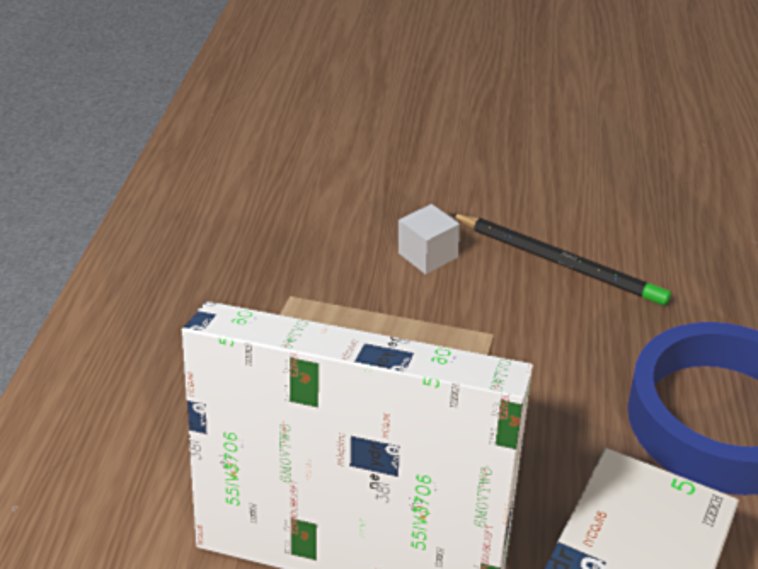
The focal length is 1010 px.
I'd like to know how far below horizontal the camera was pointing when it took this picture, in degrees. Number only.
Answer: 41
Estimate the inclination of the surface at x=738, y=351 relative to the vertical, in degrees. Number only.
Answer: 0
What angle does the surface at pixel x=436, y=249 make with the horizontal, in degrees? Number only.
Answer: 90
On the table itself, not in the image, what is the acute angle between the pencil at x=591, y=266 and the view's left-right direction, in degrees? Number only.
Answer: 35
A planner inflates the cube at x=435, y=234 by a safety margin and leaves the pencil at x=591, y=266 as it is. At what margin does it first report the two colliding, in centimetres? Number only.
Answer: 2.1
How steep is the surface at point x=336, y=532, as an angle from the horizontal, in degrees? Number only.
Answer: 79
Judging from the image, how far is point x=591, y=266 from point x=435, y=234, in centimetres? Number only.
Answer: 9.4
